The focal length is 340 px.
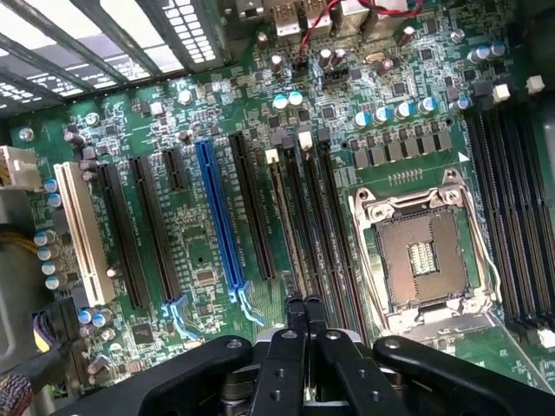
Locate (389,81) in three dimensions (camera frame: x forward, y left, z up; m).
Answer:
(0.207, -0.069, 0.080)

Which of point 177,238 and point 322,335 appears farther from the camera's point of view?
point 177,238

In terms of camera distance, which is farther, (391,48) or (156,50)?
(391,48)

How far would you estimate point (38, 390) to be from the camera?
0.15 m

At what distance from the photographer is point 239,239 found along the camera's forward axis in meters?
0.21

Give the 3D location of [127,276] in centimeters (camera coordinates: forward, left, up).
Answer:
(20.4, 8.9, -3.8)

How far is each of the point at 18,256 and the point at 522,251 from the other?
1.006 feet

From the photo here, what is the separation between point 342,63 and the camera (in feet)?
0.68

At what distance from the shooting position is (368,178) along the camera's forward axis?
210mm

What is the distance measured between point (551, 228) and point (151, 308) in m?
0.25

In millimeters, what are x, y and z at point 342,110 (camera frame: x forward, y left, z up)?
(208, -40, 62)

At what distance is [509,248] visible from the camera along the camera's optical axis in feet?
0.69

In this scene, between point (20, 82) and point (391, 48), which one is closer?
point (20, 82)

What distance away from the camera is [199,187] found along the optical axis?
0.21m

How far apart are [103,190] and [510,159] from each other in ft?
0.81

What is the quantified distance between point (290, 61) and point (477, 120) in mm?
119

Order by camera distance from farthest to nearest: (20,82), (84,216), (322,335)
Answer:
(84,216)
(20,82)
(322,335)

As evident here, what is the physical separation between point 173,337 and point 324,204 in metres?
0.13

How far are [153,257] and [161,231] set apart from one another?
1.6 cm

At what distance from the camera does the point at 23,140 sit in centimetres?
20.7

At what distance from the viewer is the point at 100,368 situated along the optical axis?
0.21m

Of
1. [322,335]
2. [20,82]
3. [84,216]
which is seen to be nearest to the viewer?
[322,335]

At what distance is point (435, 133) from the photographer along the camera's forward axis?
20.8 centimetres
